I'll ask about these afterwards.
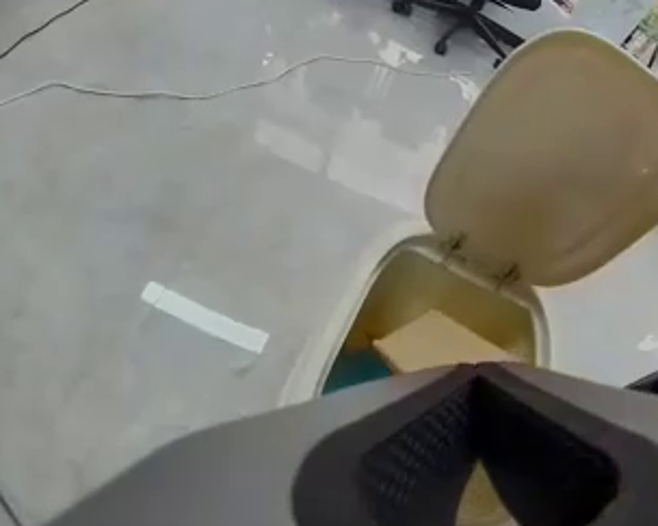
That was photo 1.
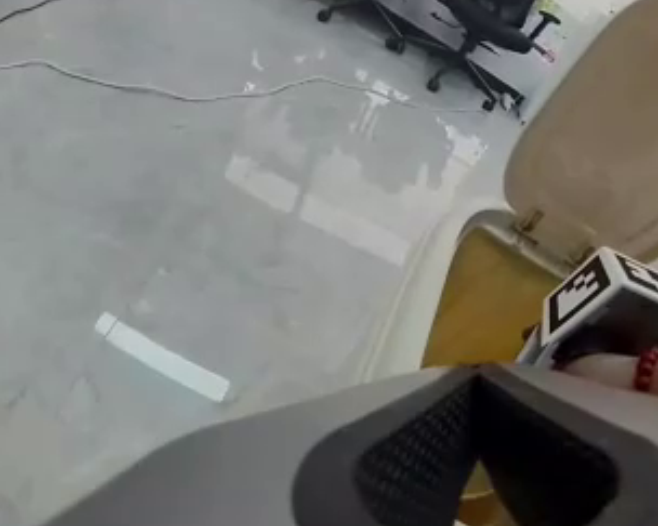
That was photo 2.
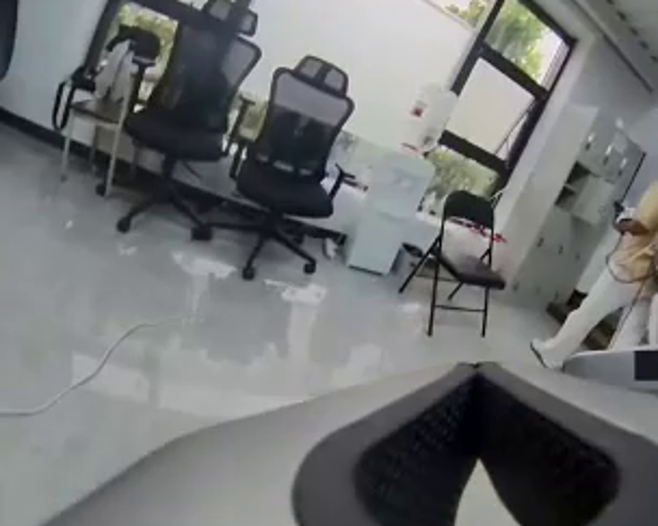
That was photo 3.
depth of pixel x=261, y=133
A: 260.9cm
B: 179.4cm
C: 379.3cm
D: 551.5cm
B
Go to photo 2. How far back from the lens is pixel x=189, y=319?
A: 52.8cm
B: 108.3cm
A
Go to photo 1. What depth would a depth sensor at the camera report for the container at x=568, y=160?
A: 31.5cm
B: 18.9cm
B
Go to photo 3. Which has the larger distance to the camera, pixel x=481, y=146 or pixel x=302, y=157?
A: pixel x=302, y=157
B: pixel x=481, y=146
B
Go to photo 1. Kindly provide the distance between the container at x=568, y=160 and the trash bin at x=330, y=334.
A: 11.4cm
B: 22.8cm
B
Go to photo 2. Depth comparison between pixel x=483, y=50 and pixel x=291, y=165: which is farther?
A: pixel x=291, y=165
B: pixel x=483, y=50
B
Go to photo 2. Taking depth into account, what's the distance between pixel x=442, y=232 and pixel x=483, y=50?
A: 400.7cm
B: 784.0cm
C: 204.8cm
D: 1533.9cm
C
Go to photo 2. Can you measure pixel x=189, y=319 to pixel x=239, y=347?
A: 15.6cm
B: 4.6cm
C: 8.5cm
C
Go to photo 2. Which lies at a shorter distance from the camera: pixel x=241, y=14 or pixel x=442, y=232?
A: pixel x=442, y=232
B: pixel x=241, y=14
A
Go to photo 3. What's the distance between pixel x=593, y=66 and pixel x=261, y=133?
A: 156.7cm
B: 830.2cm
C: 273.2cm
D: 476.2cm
C
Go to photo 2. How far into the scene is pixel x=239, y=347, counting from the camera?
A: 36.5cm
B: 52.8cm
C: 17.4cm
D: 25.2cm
B
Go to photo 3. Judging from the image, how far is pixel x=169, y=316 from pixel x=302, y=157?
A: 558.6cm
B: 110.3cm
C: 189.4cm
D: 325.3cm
B
